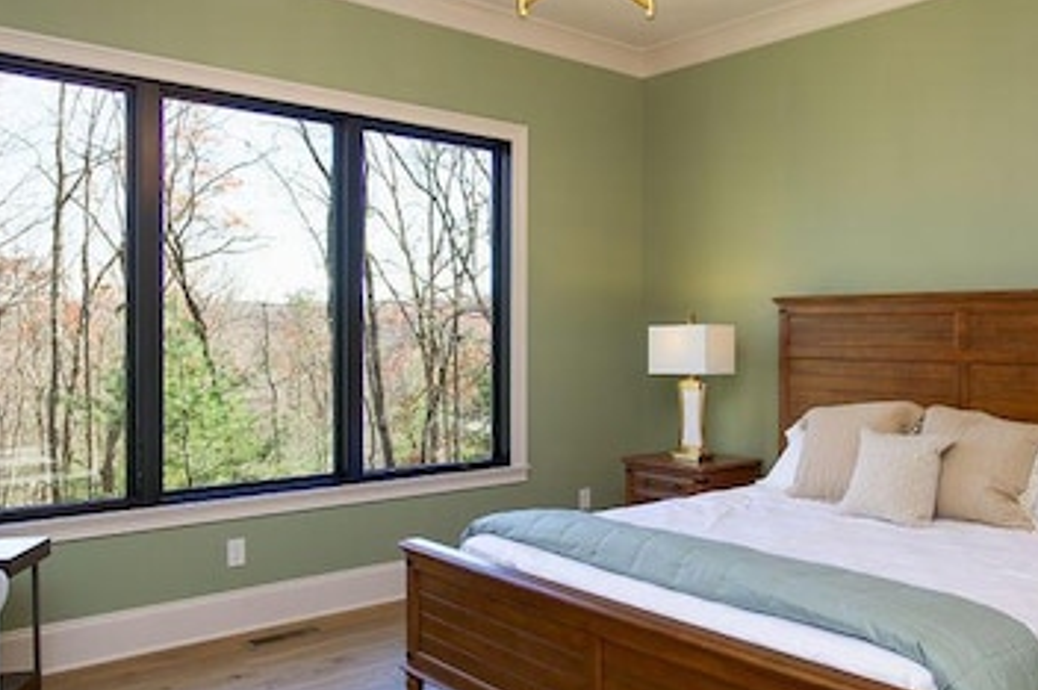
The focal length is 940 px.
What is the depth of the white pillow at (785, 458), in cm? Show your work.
Edge pixels: (801, 421), (768, 489)
Real size ≈ 33.2 cm
Apparent size = sqrt((801 - 768)^2 + (489 - 421)^2) = 76 px
Depth = focal length * real size / apparent size = 940 * 33.2 / 76 = 410.6 cm
